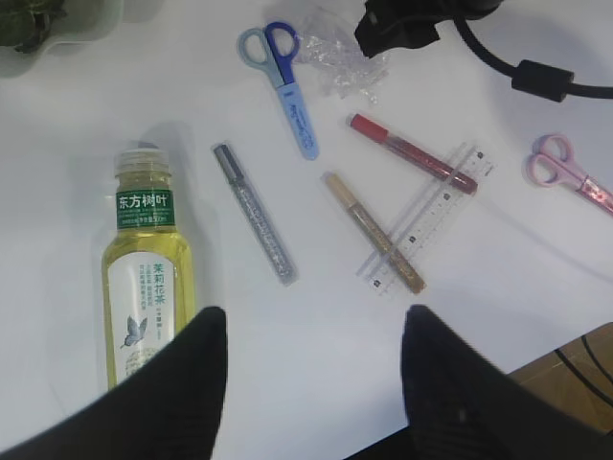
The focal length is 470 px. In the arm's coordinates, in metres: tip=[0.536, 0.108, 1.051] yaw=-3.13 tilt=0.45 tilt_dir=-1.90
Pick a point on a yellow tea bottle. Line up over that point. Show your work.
Yellow tea bottle: pixel (145, 278)
Going straight down, the gripper lands at: (259, 267)
Error right in the picture ≈ -0.082 m
Error up in the picture ≈ -0.003 m
Picture right, in the arm's axes = (cos(yaw), sin(yaw)) = (cos(-3.13), sin(-3.13)) = (-1.000, -0.012)
Picture up, in the arm's axes = (-sin(yaw), cos(yaw)) = (0.012, -1.000)
Move = error right · picture right + error up · picture up = -0.082 · (-1.000, -0.012) + (-0.003) · (0.012, -1.000) = (0.082, 0.004) m
New position = tip + move = (0.536, 0.108) + (0.082, 0.004) = (0.618, 0.112) m
Distance to move = √(0.082² + 0.004²) = 0.082 m
Already lined up (within 0.02 m)? 0.082 ≥ 0.02, so no
